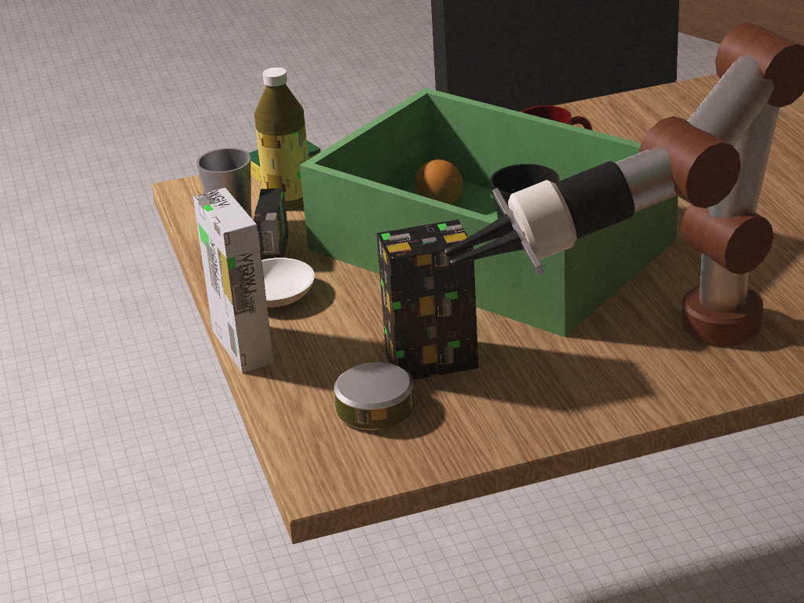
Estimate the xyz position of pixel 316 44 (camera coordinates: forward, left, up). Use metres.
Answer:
(4.571, 0.244, 0.737)

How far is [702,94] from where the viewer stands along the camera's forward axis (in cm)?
233.0

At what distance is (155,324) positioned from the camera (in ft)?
10.96

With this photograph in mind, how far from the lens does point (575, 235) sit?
1540 mm

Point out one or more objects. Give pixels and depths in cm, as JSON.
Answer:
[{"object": "bowl", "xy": [286, 280], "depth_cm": 194.1}, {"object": "box", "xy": [272, 223], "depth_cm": 194.3}]

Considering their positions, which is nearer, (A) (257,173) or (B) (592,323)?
(B) (592,323)

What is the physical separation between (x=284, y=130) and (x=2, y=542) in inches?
43.55

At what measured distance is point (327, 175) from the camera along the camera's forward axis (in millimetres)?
1927

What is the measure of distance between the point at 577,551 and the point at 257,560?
53.8cm

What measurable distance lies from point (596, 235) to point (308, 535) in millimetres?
491

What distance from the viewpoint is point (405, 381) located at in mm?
1692

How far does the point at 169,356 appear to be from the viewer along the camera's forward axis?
3.23 metres

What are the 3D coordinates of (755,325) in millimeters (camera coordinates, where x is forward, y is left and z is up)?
(1771, -393, -27)

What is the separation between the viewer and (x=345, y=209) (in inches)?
76.14

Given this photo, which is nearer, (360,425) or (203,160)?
(360,425)

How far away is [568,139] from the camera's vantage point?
2.00 meters

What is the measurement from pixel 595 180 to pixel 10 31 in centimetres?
360.6
